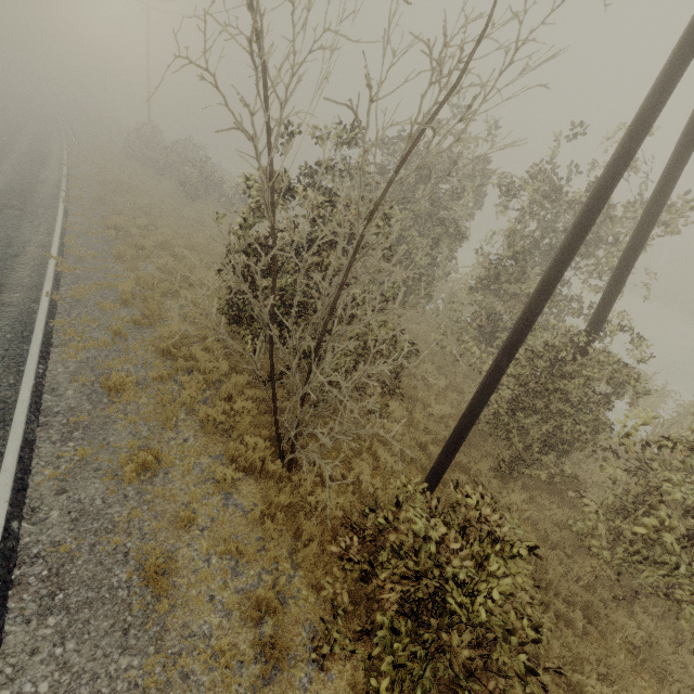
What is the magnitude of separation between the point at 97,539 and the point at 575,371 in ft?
28.7

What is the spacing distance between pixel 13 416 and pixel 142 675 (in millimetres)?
5034

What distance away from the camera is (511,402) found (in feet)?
25.7

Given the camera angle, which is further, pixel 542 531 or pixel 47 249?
pixel 47 249

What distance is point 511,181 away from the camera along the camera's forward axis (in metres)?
8.84

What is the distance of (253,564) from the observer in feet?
17.3

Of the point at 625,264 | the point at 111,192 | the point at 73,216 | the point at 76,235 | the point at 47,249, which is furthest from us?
the point at 111,192

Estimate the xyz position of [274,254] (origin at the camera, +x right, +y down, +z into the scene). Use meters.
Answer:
(-1.14, -1.47, 5.50)

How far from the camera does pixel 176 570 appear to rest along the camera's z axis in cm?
496

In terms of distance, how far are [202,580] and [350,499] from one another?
271 centimetres

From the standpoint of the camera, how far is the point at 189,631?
4.42 meters

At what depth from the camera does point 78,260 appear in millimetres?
12586

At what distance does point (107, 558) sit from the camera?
4.89 metres

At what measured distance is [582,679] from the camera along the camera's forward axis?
187 inches

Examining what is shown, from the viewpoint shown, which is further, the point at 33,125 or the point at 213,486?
the point at 33,125

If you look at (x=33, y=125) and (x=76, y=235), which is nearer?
(x=76, y=235)

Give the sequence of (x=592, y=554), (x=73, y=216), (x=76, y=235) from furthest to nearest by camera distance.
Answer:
(x=73, y=216) → (x=76, y=235) → (x=592, y=554)

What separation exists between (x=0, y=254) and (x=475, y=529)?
1545cm

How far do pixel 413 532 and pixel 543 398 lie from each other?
5337mm

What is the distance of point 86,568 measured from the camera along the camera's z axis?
4738 millimetres

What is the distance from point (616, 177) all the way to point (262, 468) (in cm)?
719
